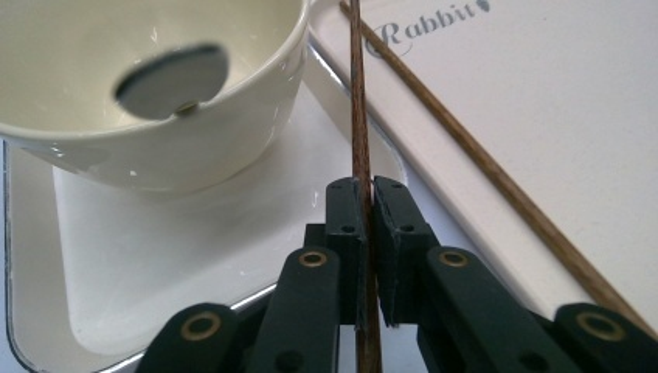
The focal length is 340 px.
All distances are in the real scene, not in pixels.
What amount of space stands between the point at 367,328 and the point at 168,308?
8.4cm

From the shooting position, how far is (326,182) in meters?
0.155

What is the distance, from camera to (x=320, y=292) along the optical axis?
0.198 ft

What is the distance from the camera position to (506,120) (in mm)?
172

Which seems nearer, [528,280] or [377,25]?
[528,280]

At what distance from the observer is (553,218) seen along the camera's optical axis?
0.469 ft

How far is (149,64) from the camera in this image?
0.170m

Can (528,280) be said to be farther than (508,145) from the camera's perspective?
No

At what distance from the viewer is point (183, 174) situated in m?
0.113

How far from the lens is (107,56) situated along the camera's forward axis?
0.516ft

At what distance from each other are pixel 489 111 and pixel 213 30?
149 millimetres

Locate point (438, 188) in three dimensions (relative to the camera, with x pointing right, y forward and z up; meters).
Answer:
(0.049, 0.150, -0.001)

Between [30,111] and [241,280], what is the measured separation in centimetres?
9.9

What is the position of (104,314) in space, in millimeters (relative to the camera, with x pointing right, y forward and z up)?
(-84, 125, -49)

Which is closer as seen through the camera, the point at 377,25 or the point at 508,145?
the point at 508,145

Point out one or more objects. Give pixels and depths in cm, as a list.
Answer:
- white dish (155, 272): 13.4 cm
- chopstick (362, 146): 12.5 cm
- bowl (155, 132): 8.9 cm

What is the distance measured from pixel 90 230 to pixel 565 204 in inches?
8.13

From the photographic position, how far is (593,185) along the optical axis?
15.1cm
